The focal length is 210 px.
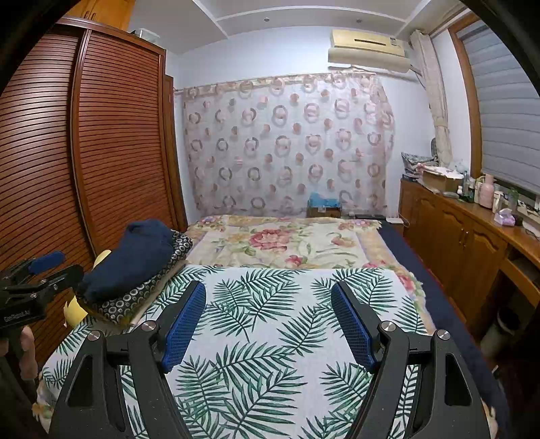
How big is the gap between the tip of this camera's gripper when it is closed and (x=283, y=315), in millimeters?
229

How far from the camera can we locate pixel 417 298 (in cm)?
58.8

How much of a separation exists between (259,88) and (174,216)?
4.674 ft

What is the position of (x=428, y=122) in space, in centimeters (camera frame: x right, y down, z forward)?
(160.0, -110.2, 148.2)

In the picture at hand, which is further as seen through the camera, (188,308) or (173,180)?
(173,180)

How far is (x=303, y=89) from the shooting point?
1.634 meters

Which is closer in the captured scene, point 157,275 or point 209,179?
point 157,275

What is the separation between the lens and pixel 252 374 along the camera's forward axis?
0.228 meters

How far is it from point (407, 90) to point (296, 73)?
113.0cm

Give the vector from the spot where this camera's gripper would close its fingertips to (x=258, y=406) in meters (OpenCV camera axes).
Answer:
(-0.017, 0.170, 0.054)

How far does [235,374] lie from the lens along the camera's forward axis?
22.5 centimetres

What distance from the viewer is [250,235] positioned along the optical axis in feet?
3.966

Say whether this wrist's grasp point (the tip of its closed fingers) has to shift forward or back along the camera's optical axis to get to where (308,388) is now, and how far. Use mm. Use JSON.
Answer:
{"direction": "forward", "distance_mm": 74}

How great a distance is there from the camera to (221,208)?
7.270 ft

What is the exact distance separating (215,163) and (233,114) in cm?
53.1

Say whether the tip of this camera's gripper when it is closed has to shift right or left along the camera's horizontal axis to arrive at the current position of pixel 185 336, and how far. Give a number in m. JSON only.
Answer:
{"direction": "left", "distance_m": 0.040}

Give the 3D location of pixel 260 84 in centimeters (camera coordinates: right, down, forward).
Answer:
(-11.3, -140.0, 166.7)

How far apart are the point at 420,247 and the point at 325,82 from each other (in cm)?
170.2

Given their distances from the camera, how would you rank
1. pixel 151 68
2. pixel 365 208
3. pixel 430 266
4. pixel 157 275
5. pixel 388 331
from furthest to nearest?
pixel 365 208, pixel 430 266, pixel 151 68, pixel 157 275, pixel 388 331

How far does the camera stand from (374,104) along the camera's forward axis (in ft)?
5.091

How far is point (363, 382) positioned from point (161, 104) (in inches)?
60.57

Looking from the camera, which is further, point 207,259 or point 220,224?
point 220,224

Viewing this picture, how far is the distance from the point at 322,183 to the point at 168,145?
1387mm

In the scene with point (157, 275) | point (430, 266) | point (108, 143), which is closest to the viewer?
point (157, 275)

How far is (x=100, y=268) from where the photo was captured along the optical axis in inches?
13.32

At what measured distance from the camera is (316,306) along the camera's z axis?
34.6 centimetres

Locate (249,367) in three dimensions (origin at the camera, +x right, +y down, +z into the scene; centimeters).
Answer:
(-3.0, 18.3, 23.7)
